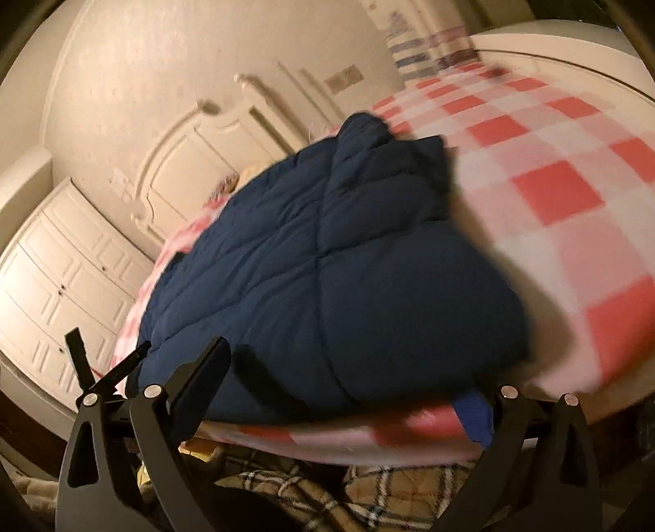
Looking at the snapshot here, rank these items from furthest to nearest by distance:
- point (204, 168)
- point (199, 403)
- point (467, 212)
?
point (204, 168)
point (467, 212)
point (199, 403)

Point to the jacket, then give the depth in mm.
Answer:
(328,262), 120 mm

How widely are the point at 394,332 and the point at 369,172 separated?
0.340 feet

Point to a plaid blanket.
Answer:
(328, 499)

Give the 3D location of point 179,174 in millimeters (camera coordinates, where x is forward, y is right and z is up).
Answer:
(1342, -965, 623)

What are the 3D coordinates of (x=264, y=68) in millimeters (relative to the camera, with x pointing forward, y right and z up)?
(912, -319, 994)

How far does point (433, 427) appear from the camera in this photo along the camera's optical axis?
0.083 meters

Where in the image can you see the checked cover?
(573, 197)

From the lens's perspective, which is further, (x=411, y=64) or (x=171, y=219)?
(x=171, y=219)

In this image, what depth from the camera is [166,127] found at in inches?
44.60

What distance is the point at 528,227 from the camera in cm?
10.5

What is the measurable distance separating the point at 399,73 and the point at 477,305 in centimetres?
127.1

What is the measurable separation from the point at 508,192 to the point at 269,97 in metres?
1.282

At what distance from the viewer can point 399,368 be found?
0.083m

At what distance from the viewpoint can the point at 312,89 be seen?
996 millimetres

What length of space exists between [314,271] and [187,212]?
1822mm

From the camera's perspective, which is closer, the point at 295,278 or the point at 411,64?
the point at 295,278

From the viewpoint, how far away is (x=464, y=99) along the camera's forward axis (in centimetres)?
24.6

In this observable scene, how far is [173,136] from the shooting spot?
3.735ft

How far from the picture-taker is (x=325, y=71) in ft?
3.029
